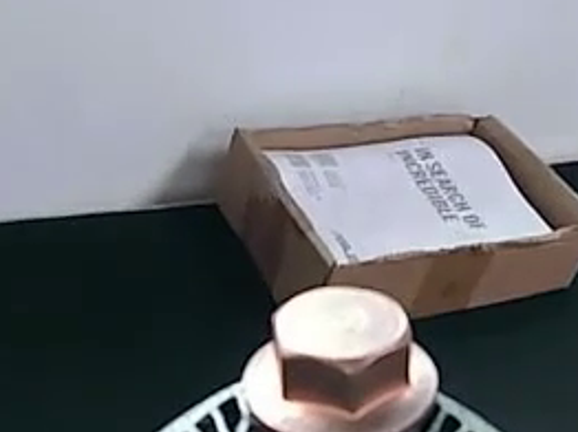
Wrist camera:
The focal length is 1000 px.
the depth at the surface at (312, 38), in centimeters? 53 centimeters, roughly.
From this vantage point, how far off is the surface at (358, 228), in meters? Roughly 0.49 meters from the viewpoint.
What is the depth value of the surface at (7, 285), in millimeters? Roughly 466 millimeters.
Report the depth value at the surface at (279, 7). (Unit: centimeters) Maybe 50 centimeters.
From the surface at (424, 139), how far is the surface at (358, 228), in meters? ~0.11 meters
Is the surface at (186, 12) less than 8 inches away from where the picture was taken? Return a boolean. False
